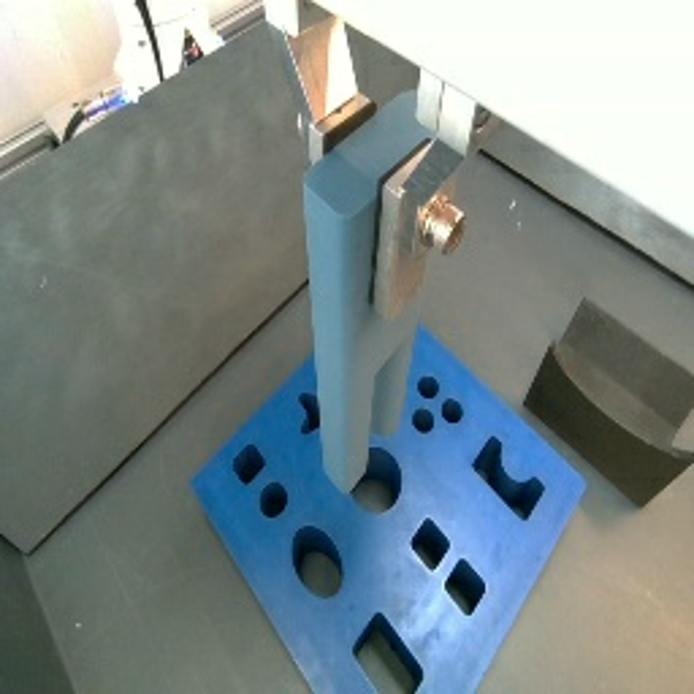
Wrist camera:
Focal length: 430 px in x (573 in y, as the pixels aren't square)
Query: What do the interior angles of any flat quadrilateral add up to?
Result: 360 degrees
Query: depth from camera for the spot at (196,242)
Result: 17.1 inches, roughly.
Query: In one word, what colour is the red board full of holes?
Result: Blue
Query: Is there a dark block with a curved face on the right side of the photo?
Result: Yes, a dark block with a curved face sits on the right.
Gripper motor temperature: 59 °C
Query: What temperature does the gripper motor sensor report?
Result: The gripper motor sensor reports 59 °C.
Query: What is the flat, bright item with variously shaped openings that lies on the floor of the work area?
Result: It is a blue board with holes cut in it.
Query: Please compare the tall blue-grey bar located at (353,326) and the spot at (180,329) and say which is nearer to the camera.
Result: That would be the tall blue-grey bar located at (353,326).
